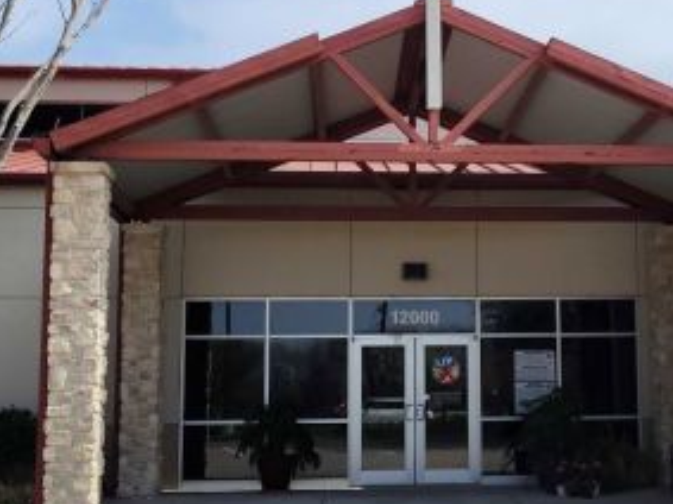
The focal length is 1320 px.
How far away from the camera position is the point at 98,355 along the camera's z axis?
46.5 ft

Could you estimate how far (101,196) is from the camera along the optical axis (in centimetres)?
1432

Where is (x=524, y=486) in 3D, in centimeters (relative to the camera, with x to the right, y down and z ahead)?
(280, 349, 1945)

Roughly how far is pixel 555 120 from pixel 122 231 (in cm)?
642

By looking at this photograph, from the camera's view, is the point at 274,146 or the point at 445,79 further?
the point at 445,79

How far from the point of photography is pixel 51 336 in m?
14.1

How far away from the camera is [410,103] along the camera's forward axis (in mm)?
18925

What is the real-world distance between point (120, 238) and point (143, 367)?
1.90 meters

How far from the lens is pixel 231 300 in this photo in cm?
1991

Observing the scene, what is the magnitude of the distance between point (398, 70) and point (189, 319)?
525 cm

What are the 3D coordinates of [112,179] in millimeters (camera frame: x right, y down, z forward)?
(-2468, -807, 14884)

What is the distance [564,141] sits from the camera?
18.8 m

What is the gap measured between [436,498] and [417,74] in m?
5.77

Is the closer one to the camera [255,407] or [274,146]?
[274,146]

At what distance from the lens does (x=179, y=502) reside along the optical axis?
17953mm

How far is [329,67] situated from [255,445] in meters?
6.23

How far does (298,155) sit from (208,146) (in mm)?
964

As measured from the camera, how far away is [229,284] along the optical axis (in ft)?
65.2

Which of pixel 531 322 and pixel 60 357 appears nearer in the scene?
pixel 60 357

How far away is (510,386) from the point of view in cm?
1995

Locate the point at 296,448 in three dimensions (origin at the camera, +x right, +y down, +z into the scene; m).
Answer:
(-0.58, 2.86, 19.30)
